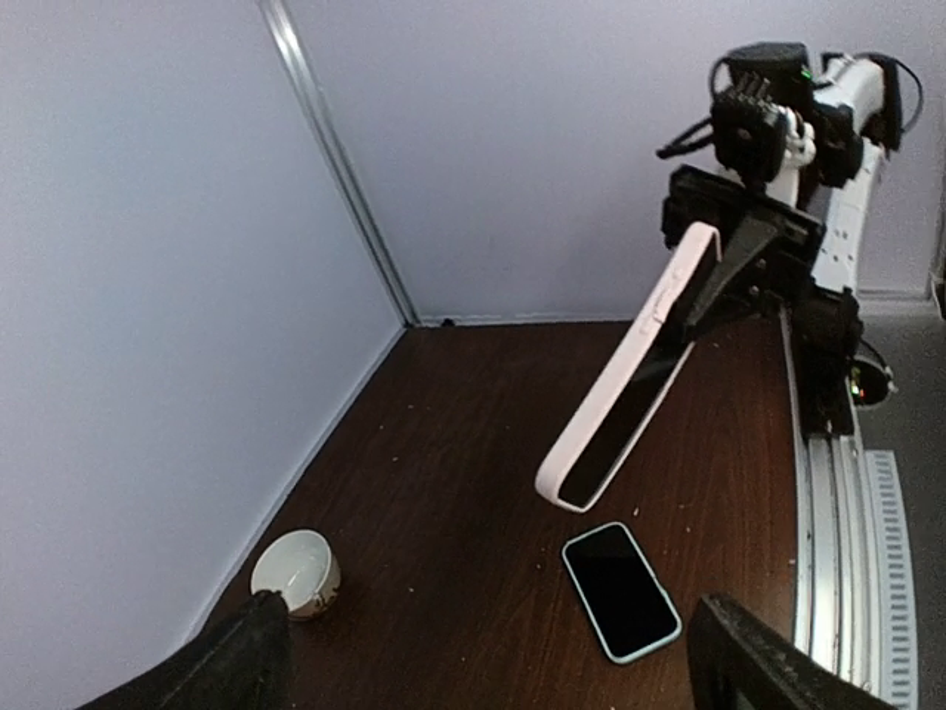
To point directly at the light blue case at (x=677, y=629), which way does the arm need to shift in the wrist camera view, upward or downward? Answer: down
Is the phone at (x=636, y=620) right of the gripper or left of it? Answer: right
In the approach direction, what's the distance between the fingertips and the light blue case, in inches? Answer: 8
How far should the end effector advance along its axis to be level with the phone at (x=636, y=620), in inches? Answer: 9
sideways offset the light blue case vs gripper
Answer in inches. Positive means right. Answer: 7
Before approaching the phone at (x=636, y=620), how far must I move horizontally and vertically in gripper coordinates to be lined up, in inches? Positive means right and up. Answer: [6, -12]
